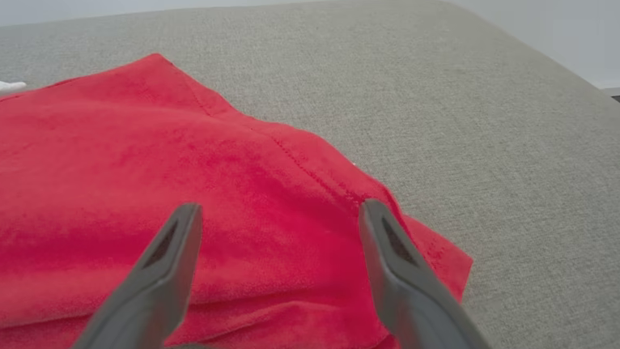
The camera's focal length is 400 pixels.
(1) How far away from the viewer does the spot at <397, 172> sit?
Solution: 21.6cm.
(2) What's farther from the viewpoint: the spot at <451, 5> or the spot at <299, 169>?
Solution: The spot at <451, 5> is deeper.
(3) Which one is deeper in the image, the spot at <346, 60> or the spot at <210, 147>?
Solution: The spot at <346, 60> is farther.
